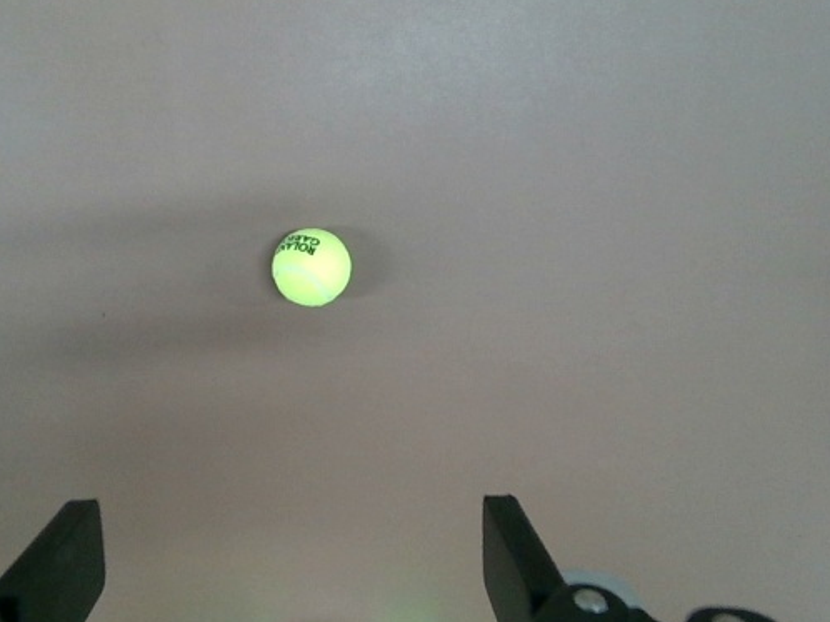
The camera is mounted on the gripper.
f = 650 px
<question>What width must the gripper clear to close on the yellow-green tennis ball located at (310,260)? No need to be exact. Reply in plain English.</question>
<answer>A gripper closing on the yellow-green tennis ball located at (310,260) needs an opening of about 67mm.</answer>
<question>How far back from the lens is the yellow-green tennis ball located at (310,260)? No need to be exact. Reply in plain English.</question>
<answer>The distance from the camera to the yellow-green tennis ball located at (310,260) is 538mm.</answer>
